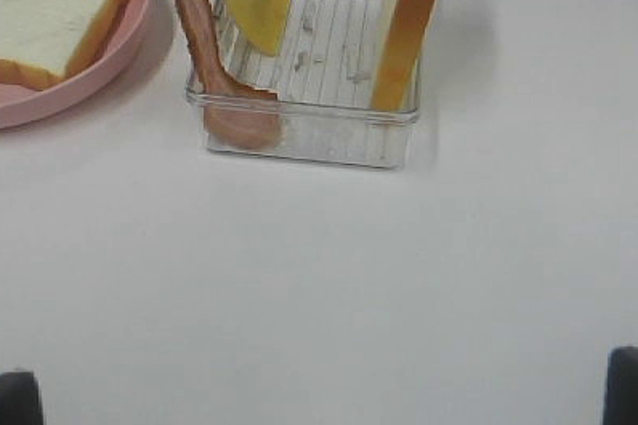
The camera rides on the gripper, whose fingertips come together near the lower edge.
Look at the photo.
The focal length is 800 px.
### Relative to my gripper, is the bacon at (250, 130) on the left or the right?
left

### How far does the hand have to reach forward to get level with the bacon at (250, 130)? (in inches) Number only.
13.8

